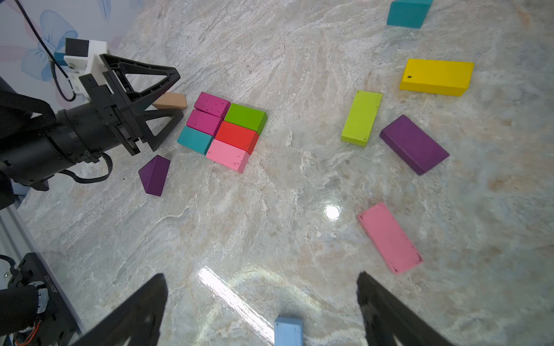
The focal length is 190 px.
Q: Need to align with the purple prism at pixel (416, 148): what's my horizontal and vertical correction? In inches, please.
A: right by 6.3; up by 0.7
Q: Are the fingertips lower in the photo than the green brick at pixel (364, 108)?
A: yep
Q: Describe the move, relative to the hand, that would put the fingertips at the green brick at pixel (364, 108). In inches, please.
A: right by 4.6; up by 1.9; forward by 7.1
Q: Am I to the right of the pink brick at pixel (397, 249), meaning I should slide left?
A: nope
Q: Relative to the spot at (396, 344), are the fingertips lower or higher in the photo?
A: higher
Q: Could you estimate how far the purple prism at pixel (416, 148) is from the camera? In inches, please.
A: 8.1
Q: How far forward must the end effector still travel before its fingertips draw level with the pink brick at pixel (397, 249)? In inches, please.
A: 3.0
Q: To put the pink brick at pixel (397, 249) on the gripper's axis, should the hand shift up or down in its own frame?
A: down
